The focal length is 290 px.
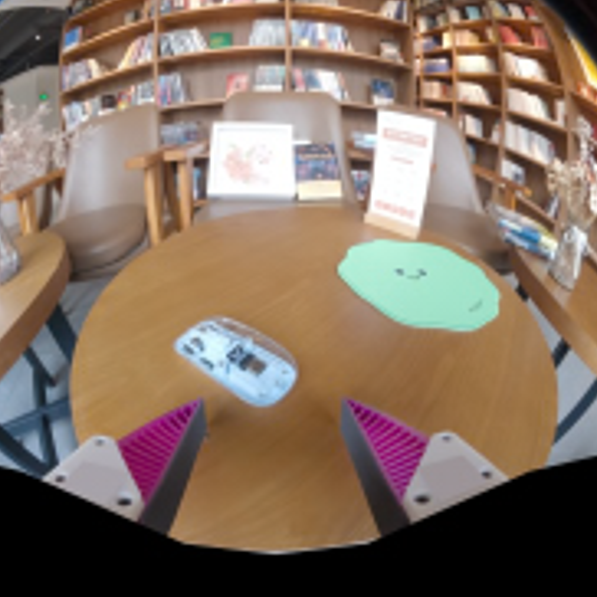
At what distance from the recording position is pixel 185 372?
0.763 ft

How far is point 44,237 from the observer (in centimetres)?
45.3

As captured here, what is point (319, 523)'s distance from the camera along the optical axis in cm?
14.1

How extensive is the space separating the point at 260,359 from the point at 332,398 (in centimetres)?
6.8

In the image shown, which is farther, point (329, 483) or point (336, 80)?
point (336, 80)

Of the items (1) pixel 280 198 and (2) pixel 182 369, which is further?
(1) pixel 280 198

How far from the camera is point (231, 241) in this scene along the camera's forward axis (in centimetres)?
43.8

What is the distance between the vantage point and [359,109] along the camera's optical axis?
1.840 metres

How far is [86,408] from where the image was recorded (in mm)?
183

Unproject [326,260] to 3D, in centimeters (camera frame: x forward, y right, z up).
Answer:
(40.0, 4.0, 5.3)

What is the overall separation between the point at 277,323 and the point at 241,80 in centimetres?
206.8

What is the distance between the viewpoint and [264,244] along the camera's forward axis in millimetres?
433

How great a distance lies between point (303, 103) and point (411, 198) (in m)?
0.758

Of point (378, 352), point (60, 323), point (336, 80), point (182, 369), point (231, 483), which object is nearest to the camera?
point (231, 483)

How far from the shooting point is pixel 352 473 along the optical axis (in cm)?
17.1

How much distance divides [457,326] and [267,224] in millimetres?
350

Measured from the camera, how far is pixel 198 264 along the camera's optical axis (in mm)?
377

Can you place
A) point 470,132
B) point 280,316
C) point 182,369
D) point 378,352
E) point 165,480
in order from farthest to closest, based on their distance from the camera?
point 470,132 > point 280,316 > point 378,352 > point 182,369 > point 165,480

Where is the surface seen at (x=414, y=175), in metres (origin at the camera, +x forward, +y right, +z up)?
(0.440, 0.207, 0.212)

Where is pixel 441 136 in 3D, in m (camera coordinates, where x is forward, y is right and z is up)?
(0.998, 0.647, 0.706)

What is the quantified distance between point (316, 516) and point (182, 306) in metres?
0.251

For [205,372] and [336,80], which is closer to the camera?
[205,372]

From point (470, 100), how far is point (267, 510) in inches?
127.84
